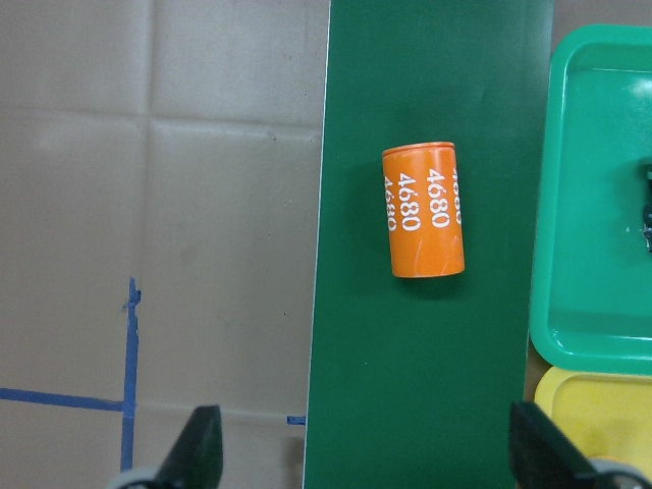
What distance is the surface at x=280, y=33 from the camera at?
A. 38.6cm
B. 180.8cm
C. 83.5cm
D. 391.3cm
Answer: A
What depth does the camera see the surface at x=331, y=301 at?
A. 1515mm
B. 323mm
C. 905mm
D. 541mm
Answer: B
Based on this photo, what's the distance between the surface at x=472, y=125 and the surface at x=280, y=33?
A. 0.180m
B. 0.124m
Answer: A
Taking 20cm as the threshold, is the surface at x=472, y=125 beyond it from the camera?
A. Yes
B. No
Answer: A
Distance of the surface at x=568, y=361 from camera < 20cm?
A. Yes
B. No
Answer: B
